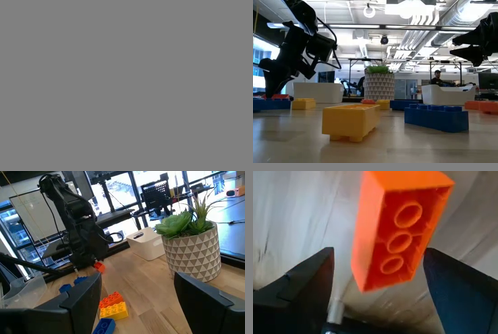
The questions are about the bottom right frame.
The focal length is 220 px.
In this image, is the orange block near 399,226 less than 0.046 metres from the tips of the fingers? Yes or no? Yes
